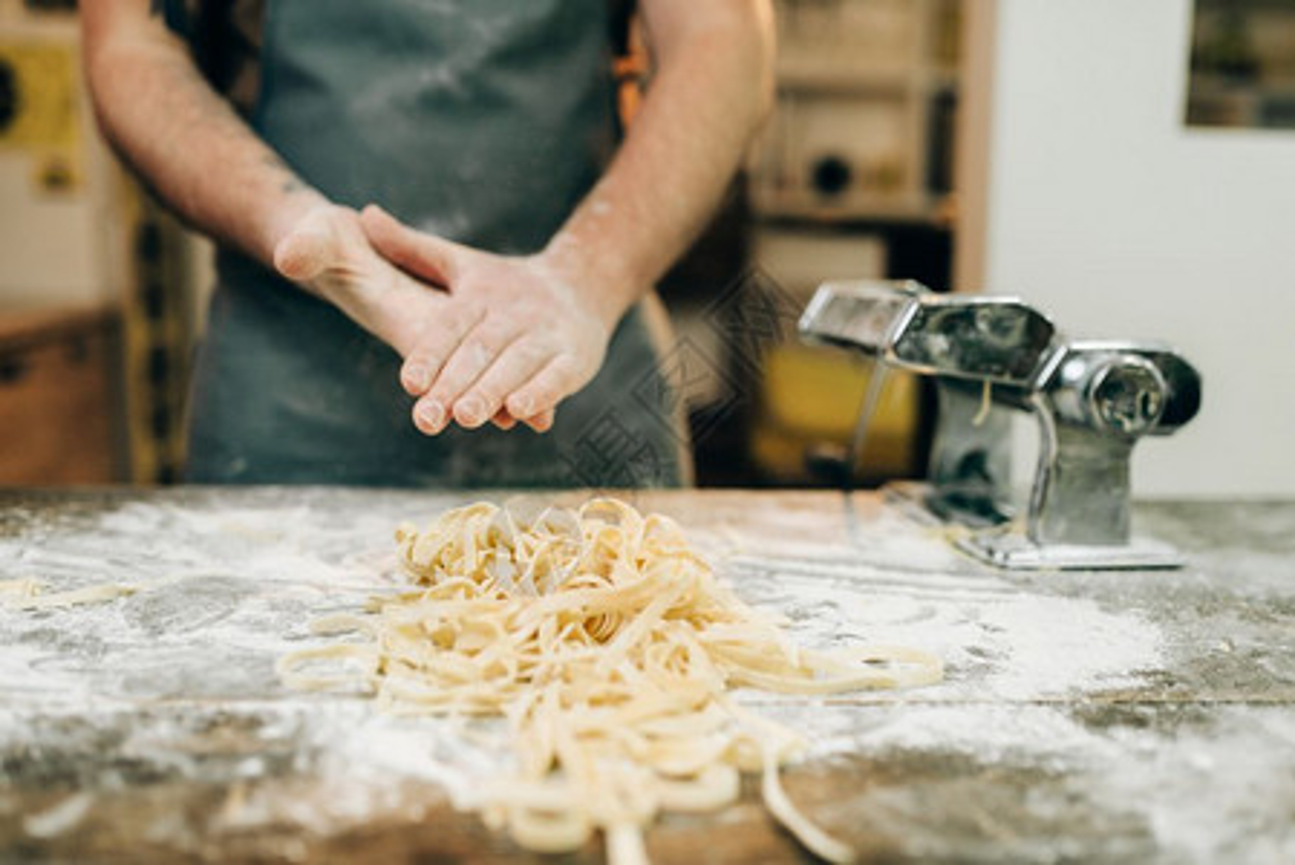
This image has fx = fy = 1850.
Need to know how long the pasta machine roller located at (x=1033, y=384) is before moving on.
=> 23.0 cm
camera to the pasta machine roller located at (x=1033, y=384) distance pls
=> 94.2 cm
